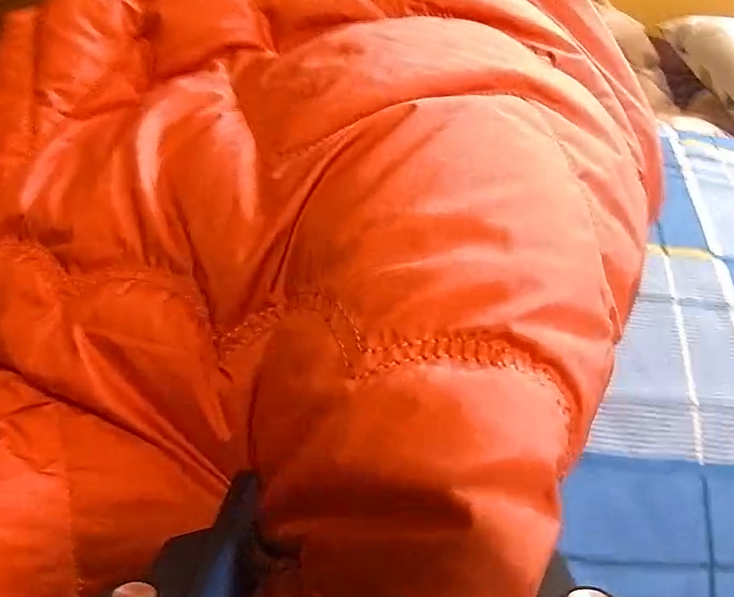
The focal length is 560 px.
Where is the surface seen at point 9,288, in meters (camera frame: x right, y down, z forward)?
(-0.101, -0.005, 0.137)

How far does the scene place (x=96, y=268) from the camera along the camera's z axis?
0.454 feet

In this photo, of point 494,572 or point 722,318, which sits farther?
point 722,318

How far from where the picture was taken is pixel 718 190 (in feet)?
1.157

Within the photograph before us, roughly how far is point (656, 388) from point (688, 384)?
18 mm

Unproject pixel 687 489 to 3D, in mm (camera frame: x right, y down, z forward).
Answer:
(134, 76, 196)

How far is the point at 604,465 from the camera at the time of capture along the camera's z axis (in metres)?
0.212

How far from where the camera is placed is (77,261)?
0.456ft

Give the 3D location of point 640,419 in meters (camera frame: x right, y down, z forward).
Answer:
(0.122, 0.051, 0.226)

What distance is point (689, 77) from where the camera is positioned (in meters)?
0.734

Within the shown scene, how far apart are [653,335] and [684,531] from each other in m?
0.108

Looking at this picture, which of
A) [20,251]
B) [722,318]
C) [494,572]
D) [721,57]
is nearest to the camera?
[494,572]

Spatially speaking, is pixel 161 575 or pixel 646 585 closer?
pixel 161 575

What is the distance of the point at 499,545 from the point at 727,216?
1.184 ft

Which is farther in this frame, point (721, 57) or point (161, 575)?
point (721, 57)

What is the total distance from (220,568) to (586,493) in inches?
6.72

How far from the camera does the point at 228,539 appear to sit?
0.086 meters

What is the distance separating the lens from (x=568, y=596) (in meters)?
0.072

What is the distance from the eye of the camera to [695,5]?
797 mm

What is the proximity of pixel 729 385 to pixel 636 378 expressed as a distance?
2.01 inches

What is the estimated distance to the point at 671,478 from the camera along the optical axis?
20.1cm

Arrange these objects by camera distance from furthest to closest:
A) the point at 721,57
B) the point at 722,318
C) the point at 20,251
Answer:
the point at 721,57 > the point at 722,318 > the point at 20,251

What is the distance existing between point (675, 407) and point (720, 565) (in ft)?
0.260
